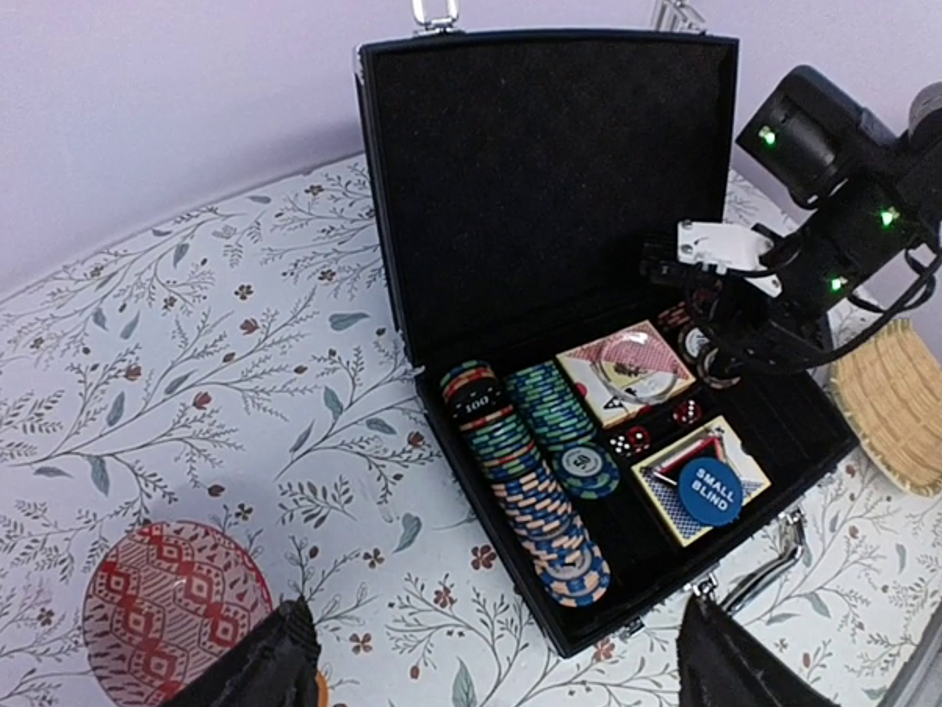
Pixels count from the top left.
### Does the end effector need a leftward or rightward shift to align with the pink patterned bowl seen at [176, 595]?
left

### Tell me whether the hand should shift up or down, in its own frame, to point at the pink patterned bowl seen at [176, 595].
down

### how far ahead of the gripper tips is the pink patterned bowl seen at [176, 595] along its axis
0.114 m

